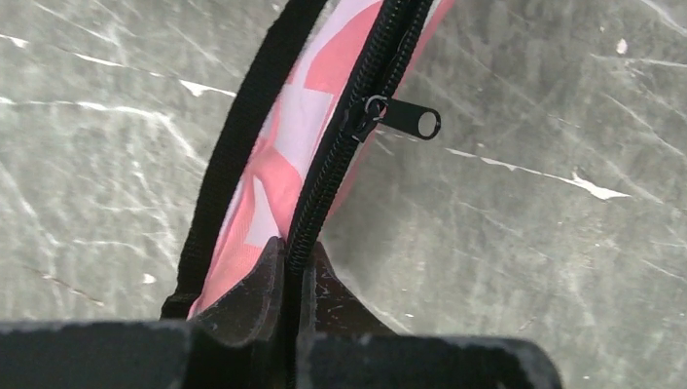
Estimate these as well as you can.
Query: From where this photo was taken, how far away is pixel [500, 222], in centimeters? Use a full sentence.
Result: The depth at pixel [500, 222] is 29 centimetres.
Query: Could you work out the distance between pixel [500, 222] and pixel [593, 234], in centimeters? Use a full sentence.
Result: As the crow flies, pixel [500, 222] to pixel [593, 234] is 6 centimetres.
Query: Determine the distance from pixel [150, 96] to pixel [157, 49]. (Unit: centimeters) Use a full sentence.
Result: Between pixel [150, 96] and pixel [157, 49], the distance is 4 centimetres.
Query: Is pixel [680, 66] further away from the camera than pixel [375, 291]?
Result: No.
